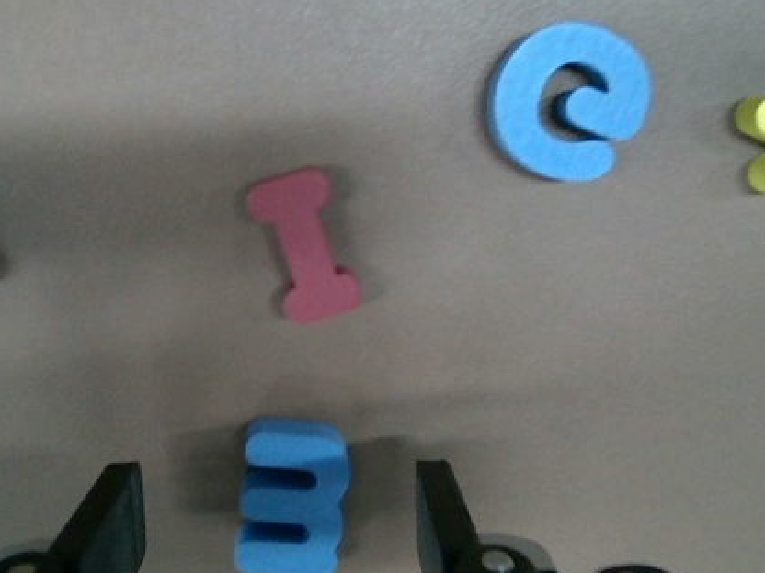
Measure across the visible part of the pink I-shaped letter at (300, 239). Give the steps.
True size ≈ 3.2 cm
Edge pixels: (282, 174), (324, 319)
Size in the image = √((324 − 282)² + (319 − 174)²) = 151 px
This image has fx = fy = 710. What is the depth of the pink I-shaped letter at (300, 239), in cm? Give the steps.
Distance = focal length × true size ÷ size in the image = 710 × 3.2 ÷ 151 = 15.0 cm
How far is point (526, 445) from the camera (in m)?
0.17
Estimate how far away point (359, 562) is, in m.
0.17
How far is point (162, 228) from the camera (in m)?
0.15
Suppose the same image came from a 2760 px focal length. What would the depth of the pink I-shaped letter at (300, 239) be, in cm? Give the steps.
Distance = focal length × true size ÷ size in the image = 2760 × 3.2 ÷ 151 = 58.5 cm
